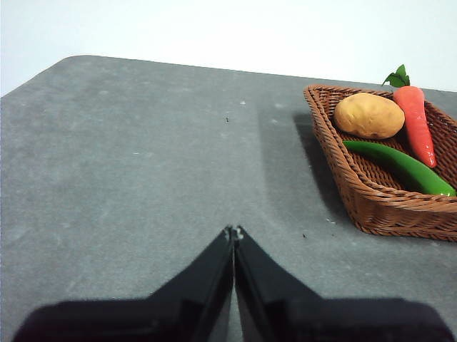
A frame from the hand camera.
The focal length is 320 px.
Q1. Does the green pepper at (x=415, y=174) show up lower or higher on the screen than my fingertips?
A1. higher

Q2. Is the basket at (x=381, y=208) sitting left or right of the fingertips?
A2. right

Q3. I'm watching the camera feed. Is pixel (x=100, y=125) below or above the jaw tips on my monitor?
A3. above

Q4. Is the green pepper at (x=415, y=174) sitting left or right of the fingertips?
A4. right

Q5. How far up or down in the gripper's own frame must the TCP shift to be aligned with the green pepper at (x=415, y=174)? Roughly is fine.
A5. down 5 centimetres

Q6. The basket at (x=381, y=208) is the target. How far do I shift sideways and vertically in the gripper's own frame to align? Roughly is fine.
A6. right 13 centimetres, then down 5 centimetres

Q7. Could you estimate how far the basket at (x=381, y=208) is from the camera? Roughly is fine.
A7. approx. 28 centimetres

